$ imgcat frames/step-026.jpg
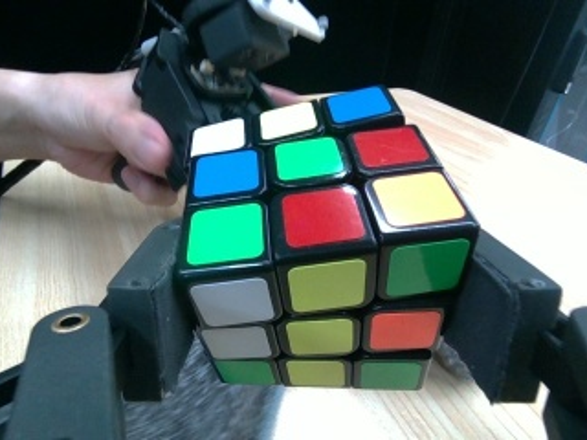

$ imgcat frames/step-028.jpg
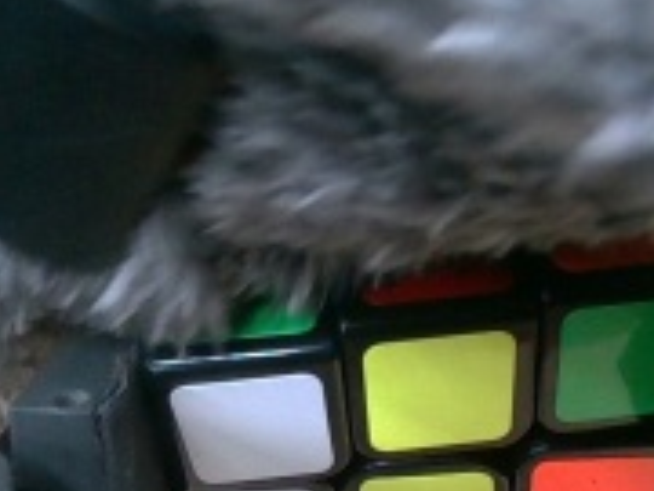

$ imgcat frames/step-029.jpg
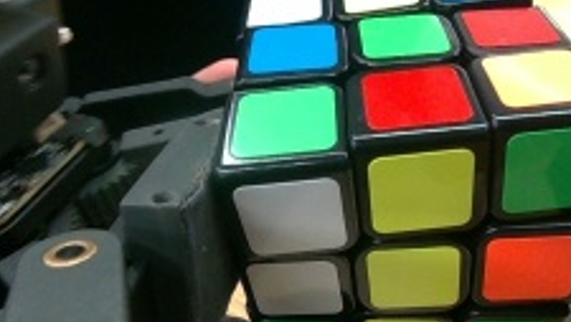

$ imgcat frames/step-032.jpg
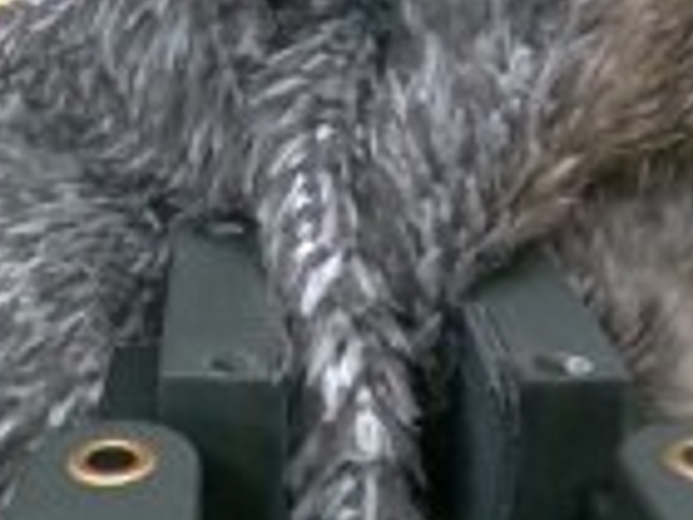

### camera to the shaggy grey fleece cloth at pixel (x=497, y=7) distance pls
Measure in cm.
9.0

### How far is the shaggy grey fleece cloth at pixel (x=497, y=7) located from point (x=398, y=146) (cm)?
1.4

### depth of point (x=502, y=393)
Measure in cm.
7.9

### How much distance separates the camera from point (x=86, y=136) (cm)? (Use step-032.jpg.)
10.5

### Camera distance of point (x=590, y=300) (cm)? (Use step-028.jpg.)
9.2

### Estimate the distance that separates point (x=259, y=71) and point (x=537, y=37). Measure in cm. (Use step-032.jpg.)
2.4

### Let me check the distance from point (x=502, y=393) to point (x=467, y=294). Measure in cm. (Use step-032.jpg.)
1.1

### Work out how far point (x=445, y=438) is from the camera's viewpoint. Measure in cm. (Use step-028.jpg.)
10.0

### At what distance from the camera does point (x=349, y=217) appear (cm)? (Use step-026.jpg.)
7.7

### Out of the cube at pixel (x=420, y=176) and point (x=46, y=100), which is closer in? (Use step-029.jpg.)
cube at pixel (x=420, y=176)

